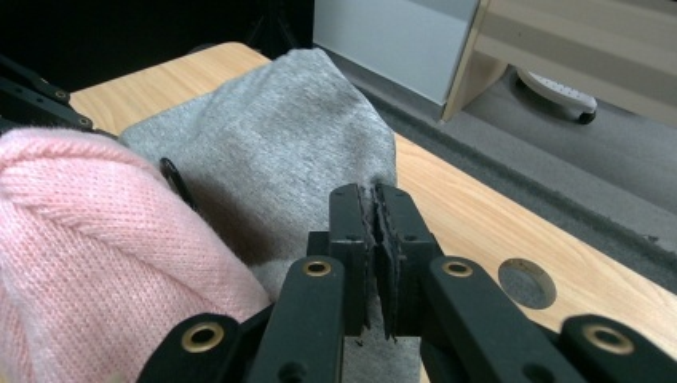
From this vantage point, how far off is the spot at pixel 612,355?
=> 0.05 meters
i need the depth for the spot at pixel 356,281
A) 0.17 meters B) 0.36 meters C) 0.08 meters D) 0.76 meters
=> C
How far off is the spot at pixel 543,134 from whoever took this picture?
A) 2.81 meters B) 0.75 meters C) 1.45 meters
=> C
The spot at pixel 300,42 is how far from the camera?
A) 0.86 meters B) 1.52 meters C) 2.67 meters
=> B
